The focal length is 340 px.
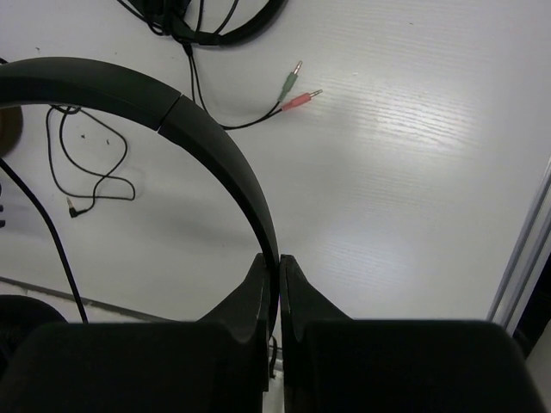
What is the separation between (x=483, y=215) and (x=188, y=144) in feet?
1.223

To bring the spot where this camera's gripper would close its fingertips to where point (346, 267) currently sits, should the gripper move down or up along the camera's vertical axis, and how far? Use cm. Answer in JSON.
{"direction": "down", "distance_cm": 4.8}

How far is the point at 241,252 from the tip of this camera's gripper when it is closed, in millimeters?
291

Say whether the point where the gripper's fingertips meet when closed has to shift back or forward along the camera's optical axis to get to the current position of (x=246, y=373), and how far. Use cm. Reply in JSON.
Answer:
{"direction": "back", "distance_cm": 9.9}

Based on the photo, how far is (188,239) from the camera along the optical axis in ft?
1.449

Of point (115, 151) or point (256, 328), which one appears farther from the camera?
point (115, 151)

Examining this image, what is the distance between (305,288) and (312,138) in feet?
0.981

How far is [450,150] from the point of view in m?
0.359

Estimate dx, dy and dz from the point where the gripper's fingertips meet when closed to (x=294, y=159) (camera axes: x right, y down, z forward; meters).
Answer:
(0.017, -0.080, 0.241)

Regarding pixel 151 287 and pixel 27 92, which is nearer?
pixel 27 92

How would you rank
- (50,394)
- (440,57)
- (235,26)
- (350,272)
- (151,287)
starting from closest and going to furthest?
(50,394)
(440,57)
(235,26)
(350,272)
(151,287)

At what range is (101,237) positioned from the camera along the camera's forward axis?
1.521ft

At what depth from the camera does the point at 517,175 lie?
35.5 cm

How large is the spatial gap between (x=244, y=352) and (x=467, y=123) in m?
0.380

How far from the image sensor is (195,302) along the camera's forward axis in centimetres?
46.7

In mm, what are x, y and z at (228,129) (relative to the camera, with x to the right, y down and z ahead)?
(-61, -94, 390)

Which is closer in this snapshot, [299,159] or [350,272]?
[299,159]

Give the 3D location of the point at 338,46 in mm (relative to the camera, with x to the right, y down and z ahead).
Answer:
(59, -170, 350)

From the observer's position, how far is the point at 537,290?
0.423m

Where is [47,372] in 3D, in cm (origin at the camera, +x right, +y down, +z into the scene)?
(-2.1, 1.5, 3.1)

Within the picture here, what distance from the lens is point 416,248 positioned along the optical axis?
15.54 inches

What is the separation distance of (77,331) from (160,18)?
0.367m

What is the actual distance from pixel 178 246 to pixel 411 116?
323 millimetres

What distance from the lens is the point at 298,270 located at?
121 mm

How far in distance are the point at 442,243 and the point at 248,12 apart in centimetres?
33.3

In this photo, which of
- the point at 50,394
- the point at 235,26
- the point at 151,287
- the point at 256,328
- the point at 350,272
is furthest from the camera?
the point at 151,287

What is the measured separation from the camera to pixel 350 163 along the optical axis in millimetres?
381
